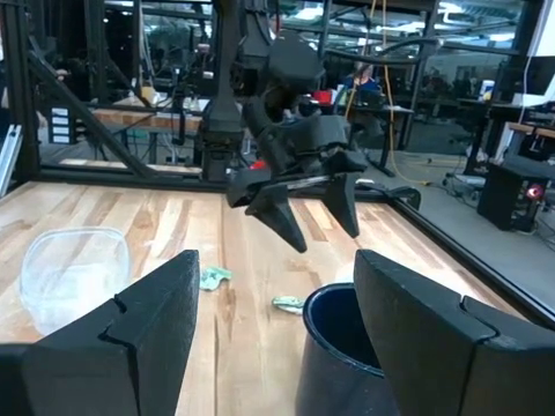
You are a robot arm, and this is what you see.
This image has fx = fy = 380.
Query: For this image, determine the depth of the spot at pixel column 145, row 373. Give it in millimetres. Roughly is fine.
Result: 62 mm.
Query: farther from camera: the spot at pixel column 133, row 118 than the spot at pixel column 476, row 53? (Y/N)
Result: N.
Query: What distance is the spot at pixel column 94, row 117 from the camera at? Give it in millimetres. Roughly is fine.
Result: 667 mm.
